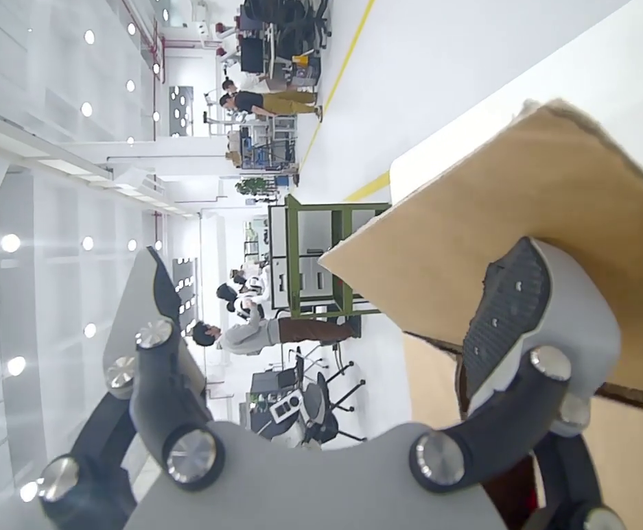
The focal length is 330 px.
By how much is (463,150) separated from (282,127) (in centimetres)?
583.7

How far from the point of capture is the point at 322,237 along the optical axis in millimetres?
2062

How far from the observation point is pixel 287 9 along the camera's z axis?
339.0cm

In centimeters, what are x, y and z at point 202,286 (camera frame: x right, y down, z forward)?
(-257.9, 46.6, 715.0)

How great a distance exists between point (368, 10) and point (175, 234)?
627.1 cm

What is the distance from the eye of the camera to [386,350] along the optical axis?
251.9 centimetres

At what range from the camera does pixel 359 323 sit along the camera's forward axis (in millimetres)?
3106

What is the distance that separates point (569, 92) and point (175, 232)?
7897 millimetres

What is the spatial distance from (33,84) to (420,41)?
621.2 cm

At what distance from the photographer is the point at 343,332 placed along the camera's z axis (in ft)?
10.22

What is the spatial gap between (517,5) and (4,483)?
25.469 feet

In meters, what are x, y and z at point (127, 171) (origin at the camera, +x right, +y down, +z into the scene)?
(-3.750, -1.773, 6.141)

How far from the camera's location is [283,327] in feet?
9.91

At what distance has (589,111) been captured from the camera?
0.27 metres

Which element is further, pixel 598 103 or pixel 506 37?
pixel 506 37

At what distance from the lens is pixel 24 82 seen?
472.3 centimetres

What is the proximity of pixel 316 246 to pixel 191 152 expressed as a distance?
5131mm

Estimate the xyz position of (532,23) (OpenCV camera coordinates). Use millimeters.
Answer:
(724, -827, 983)

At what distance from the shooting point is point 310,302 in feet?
6.91
